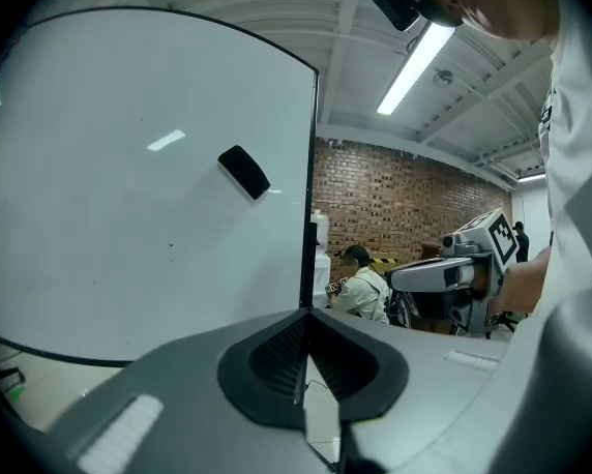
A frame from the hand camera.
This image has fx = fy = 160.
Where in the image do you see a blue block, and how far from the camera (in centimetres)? no blue block visible
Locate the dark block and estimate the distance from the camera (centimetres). (244, 172), 29.8 centimeters
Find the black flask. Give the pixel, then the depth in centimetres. not in this picture
